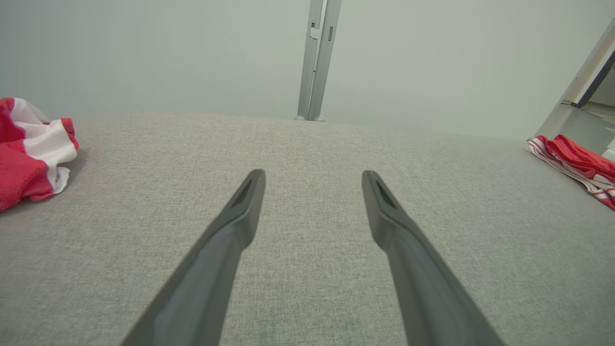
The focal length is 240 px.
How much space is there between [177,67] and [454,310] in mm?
745

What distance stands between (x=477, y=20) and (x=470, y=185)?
634 mm

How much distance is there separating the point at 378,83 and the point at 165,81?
0.622 meters

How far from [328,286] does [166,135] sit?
0.924 feet

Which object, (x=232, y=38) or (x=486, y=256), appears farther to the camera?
(x=232, y=38)

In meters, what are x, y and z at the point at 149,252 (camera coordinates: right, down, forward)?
(-0.121, 0.068, 0.176)

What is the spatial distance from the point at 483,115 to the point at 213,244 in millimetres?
1059

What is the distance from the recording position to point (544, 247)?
0.773ft

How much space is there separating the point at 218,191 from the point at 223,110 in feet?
1.754

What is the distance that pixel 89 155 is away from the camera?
0.260 meters

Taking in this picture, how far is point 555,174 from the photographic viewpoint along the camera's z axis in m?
0.389

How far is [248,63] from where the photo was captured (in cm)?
64.1

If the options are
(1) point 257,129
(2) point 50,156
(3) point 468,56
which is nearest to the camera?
(2) point 50,156

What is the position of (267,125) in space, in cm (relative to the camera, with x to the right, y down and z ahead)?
(-6.5, -6.4, 38.6)

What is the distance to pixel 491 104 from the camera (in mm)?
828

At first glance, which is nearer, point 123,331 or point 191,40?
point 123,331

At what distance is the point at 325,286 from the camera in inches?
6.88

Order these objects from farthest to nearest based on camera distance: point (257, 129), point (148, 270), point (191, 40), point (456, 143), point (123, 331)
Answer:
point (191, 40) > point (456, 143) > point (257, 129) > point (148, 270) > point (123, 331)

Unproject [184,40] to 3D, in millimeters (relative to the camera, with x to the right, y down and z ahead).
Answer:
(-312, -317, 585)

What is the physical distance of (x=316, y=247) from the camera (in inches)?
7.85

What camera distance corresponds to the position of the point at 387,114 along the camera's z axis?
79.7 centimetres

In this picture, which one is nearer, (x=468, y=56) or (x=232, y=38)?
(x=232, y=38)

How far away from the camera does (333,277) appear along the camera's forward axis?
0.181 meters
